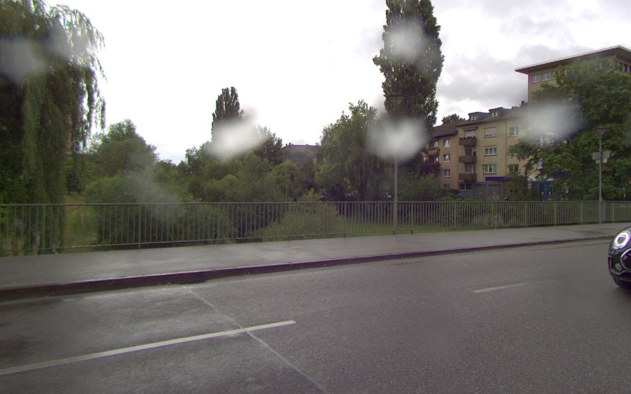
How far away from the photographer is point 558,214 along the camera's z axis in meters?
18.5

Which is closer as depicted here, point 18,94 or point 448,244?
point 448,244

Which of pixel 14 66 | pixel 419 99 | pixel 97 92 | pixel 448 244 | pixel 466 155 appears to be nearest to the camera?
pixel 448 244

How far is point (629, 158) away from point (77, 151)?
130 feet

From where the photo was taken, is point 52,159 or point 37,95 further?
point 52,159

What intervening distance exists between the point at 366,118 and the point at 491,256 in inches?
2568

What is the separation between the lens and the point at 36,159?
1299 centimetres

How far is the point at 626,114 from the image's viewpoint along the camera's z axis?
1478 inches

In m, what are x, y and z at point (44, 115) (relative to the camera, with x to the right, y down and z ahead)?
(-8.33, -2.42, 13.28)

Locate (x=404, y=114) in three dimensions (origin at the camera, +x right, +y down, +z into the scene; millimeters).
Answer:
(13561, -11959, 64498)

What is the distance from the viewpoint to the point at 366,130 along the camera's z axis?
65563 mm

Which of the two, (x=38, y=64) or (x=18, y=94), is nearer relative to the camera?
(x=38, y=64)

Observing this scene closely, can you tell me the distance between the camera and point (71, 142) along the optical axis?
1520 cm

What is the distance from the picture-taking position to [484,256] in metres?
9.57

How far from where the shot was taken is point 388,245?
1049cm

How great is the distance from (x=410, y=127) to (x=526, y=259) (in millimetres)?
53969

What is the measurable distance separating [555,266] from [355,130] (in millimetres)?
57056

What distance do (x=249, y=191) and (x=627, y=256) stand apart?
5392 cm

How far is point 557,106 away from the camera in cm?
3907

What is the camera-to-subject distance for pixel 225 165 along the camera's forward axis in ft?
237

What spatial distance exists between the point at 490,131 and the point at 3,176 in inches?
2683

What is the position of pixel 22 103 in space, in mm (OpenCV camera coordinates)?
(-7978, -2439, 11729)

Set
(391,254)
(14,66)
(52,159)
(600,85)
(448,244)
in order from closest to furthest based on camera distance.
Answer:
1. (391,254)
2. (448,244)
3. (14,66)
4. (52,159)
5. (600,85)
